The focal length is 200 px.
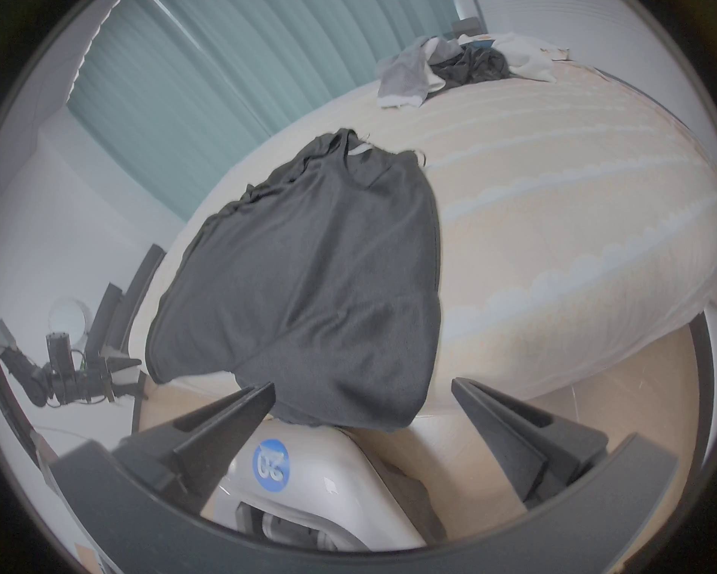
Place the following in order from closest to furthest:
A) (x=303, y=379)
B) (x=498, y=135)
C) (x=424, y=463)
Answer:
(x=303, y=379) → (x=498, y=135) → (x=424, y=463)

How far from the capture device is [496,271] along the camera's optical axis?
9.9 centimetres

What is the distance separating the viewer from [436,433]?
350mm

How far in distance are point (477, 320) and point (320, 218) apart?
17.3 centimetres

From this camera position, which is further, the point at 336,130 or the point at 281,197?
the point at 336,130

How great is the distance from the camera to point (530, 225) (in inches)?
3.91

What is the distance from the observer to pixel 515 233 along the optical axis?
10.2cm

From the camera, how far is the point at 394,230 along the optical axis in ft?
0.456

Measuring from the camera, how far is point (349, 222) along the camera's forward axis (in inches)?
6.76

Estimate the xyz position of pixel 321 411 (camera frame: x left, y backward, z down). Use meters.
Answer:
(0.025, -0.116, 0.083)

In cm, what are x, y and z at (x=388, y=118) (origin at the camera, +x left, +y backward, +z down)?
(-5.5, -28.8, -30.6)

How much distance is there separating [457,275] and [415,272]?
0.026 m

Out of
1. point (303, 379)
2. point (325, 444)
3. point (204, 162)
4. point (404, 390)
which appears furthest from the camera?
point (204, 162)

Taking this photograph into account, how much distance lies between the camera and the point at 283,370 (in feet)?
0.430

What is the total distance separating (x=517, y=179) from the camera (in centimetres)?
11.8

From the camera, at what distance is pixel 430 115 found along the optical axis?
0.769 feet

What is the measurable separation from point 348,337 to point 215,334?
17.9 centimetres

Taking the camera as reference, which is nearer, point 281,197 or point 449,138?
point 449,138

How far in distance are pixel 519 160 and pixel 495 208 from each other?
0.245 feet

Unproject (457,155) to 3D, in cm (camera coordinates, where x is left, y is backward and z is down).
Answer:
(-9.9, -16.1, -13.2)

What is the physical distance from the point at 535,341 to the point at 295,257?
0.647 feet

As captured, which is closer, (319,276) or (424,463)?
(319,276)

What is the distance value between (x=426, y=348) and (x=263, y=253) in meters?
0.206
